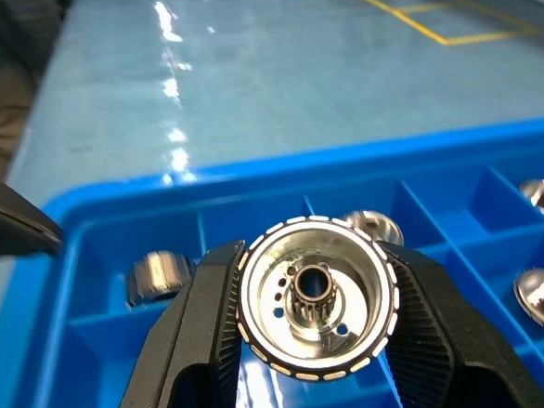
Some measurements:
is the roller at (314, 296) further away than 7 inches from cam
Yes or no?

no

How far is the spot at (381, 225) beyond the spot at (370, 262) as seen from the camera?

~4.5 inches

How much farther than the spot at (399, 273) is the spot at (398, 206) from the camera?

~4.8 inches

Answer this for the image: the spot at (27, 350) closer to the camera than the spot at (434, 367)? Yes or no?

no

Is the spot at (6, 394) more distant from the camera than 2 inches? Yes or no?

yes

